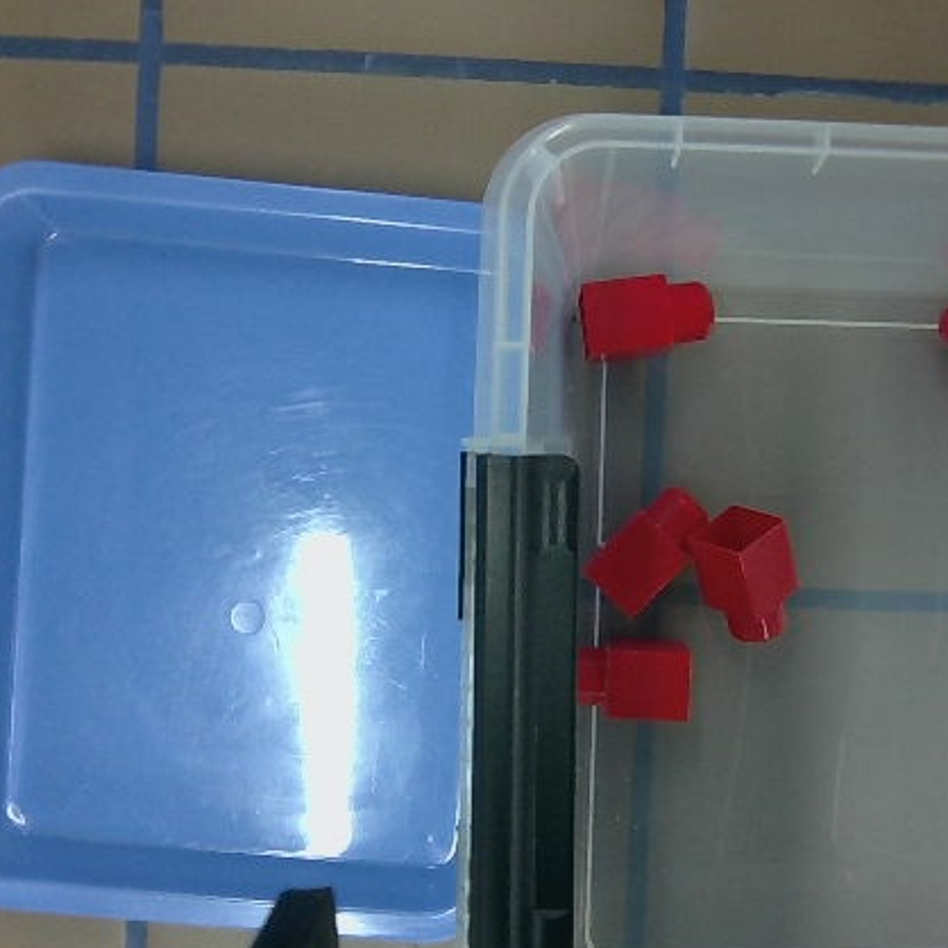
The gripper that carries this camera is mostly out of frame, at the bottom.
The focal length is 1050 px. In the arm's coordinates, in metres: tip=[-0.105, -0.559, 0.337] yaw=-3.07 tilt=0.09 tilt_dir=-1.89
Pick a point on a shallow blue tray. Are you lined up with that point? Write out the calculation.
Shallow blue tray: pixel (223, 547)
Going straight down, the gripper lands at: (579, 632)
Error right in the image ≈ -0.165 m
Error up in the image ≈ 0.043 m
Image right, in the arm's axes = (cos(yaw), sin(yaw)) = (cos(-3.07), sin(-3.07)) = (-0.997, -0.072)
Image up, in the arm's axes = (-sin(yaw), cos(yaw)) = (0.072, -0.997)
Move = error right * image right + error up * image up = -0.165 * (-0.997, -0.072) + 0.043 * (0.072, -0.997) = (0.168, -0.031) m
Target = tip + move = (-0.105, -0.559) + (0.168, -0.031) = (0.063, -0.590) m
Distance to move = sqrt(0.168^2 + (-0.031)^2) = 0.171 m
Lined up (within 0.02 m)? 0.171 >= 0.02, so no
